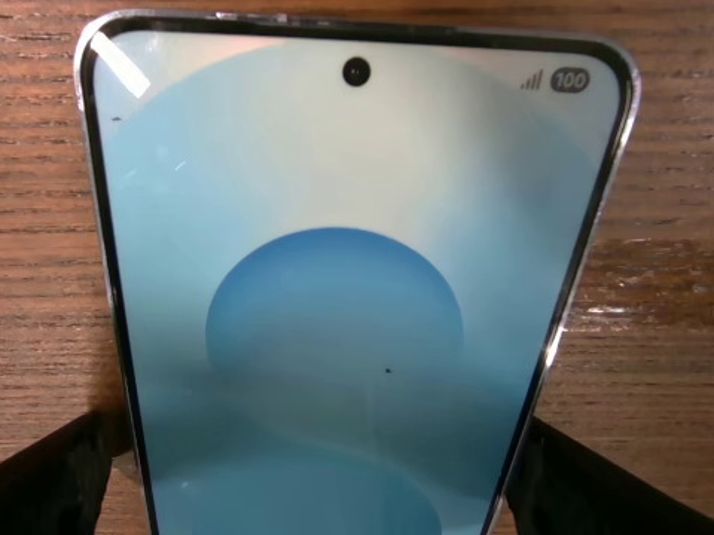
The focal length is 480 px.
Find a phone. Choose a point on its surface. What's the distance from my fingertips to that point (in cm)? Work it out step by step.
Where the fingertips would meet: at (306, 439), depth ≈ 9.5 cm
Phone: at (351, 170), depth ≈ 6.4 cm
Forward = object depth - fingertip depth = 6.4 - 9.5 = -3.1 cm
Right of the fingertips ≈ 0.6 cm
Down from the fingertips ≈ -4.7 cm
Total distance = √(forward² + right² + down²) = √((-3.1)² + 0.6² + (-4.7)²) = 5.7 cm
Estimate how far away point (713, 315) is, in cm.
8.5
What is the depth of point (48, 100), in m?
0.07
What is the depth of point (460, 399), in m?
0.08
